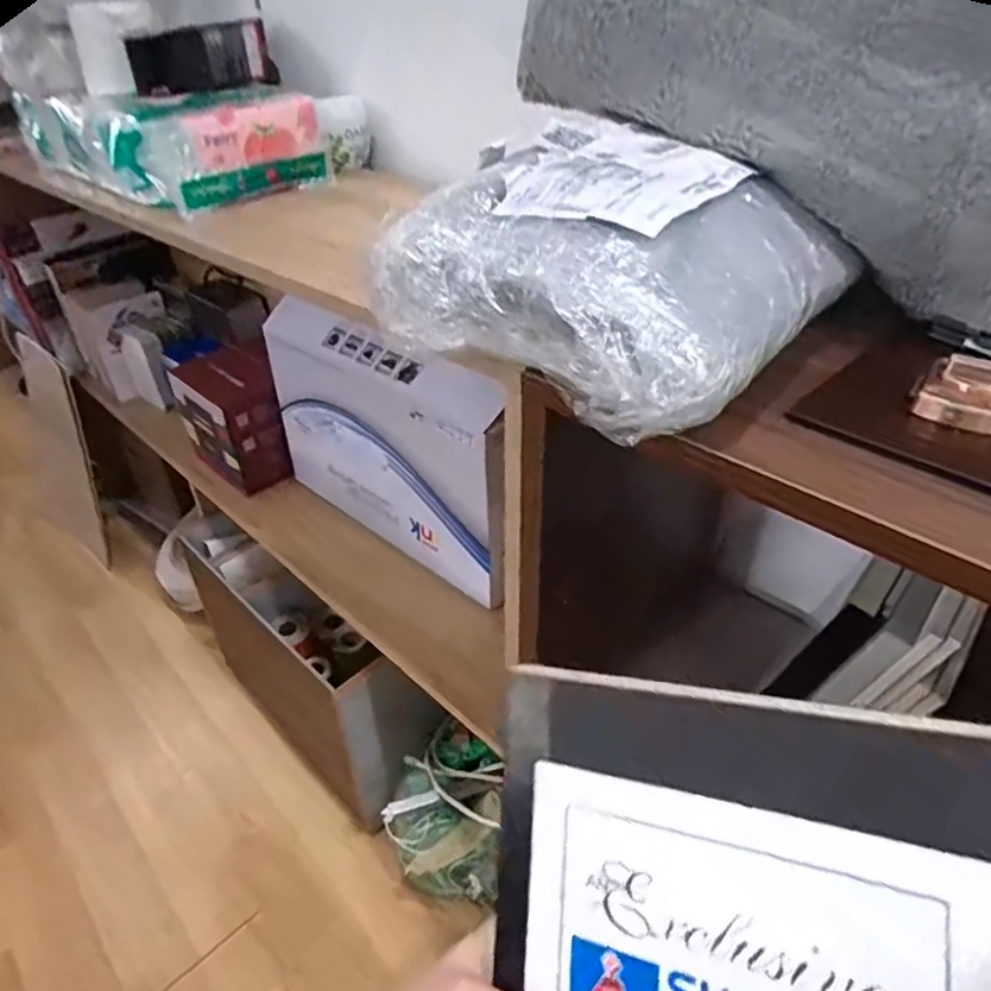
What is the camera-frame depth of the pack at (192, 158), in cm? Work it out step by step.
Opposite edges: (33, 154), (327, 148)
Real size parallel to the image plane: about 36.4 cm
Size in pixels = sqrt((327 - 33)^2 + (154 - 148)^2) = 294 px
Focal length: about 670 px
Distance from the camera = focal length * real size / size in pixels = 670 * 36.4 / 294 = 83.0 cm
